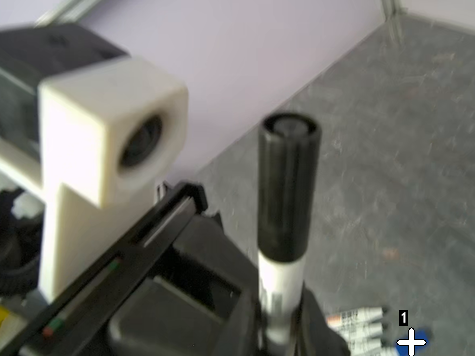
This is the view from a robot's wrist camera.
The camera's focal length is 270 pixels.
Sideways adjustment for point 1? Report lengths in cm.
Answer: Right: 14.4 cm.
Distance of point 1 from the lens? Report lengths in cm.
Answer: ~28.3 cm.
